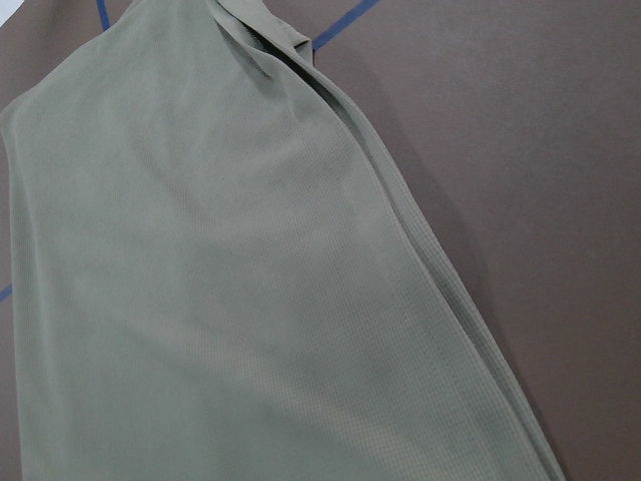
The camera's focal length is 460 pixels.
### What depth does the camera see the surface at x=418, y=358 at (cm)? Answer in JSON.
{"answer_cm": 23.2}

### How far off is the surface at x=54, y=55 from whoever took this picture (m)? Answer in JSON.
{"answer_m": 0.516}

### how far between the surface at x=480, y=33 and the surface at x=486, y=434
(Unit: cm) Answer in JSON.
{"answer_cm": 21.7}

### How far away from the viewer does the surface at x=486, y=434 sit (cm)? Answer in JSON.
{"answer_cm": 20.9}

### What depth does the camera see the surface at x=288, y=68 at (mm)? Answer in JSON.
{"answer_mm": 322}

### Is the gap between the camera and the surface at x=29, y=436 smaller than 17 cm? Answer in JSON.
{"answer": false}

